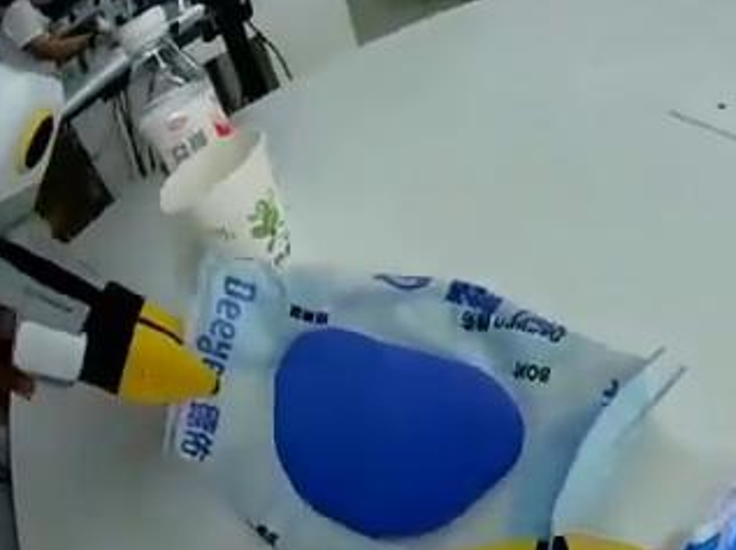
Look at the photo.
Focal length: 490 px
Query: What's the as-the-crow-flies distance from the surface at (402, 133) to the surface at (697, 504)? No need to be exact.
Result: 34 centimetres
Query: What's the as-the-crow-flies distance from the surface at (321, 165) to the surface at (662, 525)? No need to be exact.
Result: 34 centimetres
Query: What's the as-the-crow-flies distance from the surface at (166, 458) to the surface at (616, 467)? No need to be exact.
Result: 22 centimetres
